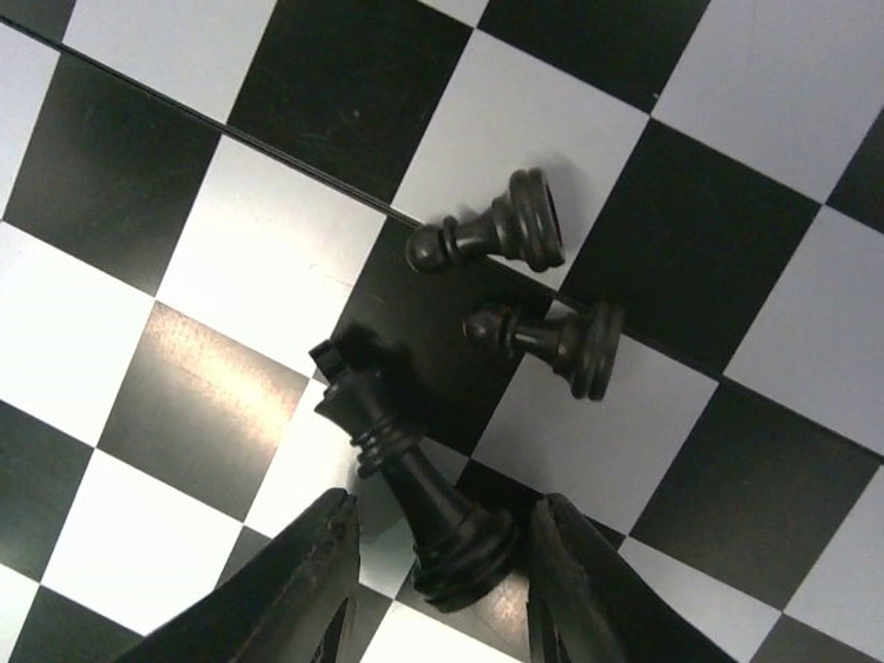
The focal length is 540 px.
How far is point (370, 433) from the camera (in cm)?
8.5
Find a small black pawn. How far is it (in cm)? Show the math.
Pixel: (517, 228)
Edge pixels: (413, 232), (556, 218)
Size in pixels = sqrt((556 - 413)**2 + (232 - 218)**2) = 144 px
Actual size ~ 2.3 cm
Distance from the camera = focal length * actual size / size in pixels = 540 * 2.3 / 144 = 8.6 cm
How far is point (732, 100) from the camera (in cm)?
8.5
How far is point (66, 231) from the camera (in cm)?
9.6
